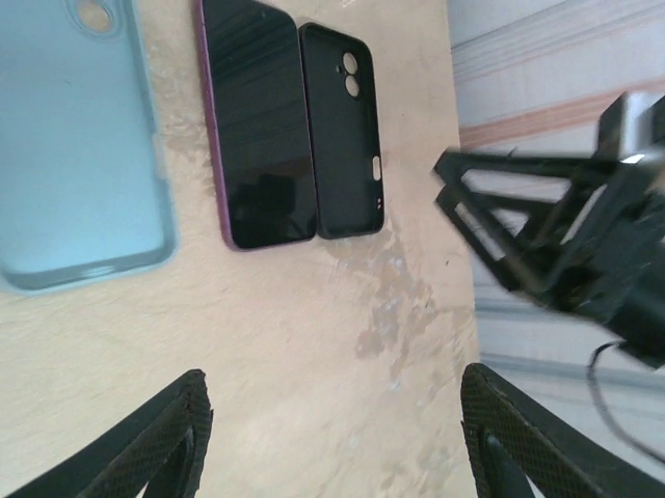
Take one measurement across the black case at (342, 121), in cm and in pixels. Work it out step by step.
True span: about 15.3 cm
Edges: (334, 30), (352, 235)
Span in pixels = sqrt((352 - 334)^2 + (235 - 30)^2) = 206 px
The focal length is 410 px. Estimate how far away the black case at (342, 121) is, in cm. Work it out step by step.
Distance = focal length * true span / span in pixels = 410 * 15.3 / 206 = 30.5 cm
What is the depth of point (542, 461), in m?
0.062
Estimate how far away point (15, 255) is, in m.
0.156
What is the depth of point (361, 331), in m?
0.313
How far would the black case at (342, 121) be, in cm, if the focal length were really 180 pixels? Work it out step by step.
Distance = focal length * true span / span in pixels = 180 * 15.3 / 206 = 13.4 cm
